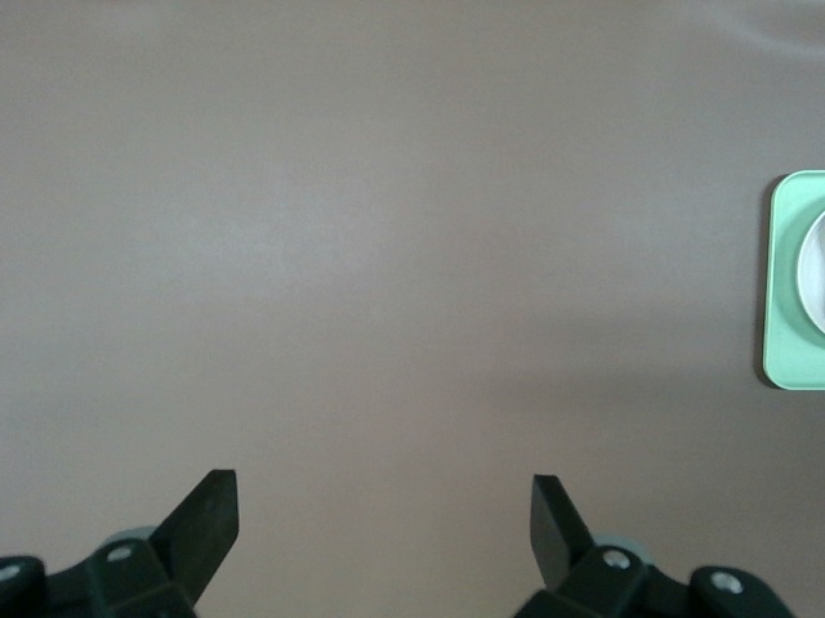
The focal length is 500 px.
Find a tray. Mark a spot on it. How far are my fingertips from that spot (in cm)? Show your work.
Where the fingertips would meet: pixel (385, 503), depth ≈ 16.4 cm
Tray: pixel (794, 341), depth ≈ 60.9 cm
Ahead = object depth - fingertip depth = 60.9 - 16.4 = 44.5 cm
Right of the fingertips ≈ 47.5 cm
Down from the fingertips ≈ -2.9 cm
Distance = sqrt(ahead^2 + right^2 + down^2) = sqrt(44.5^2 + 47.5^2 + (-2.9)^2) = 65.2 cm
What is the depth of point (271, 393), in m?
0.65
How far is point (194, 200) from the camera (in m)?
0.64
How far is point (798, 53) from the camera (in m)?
0.59
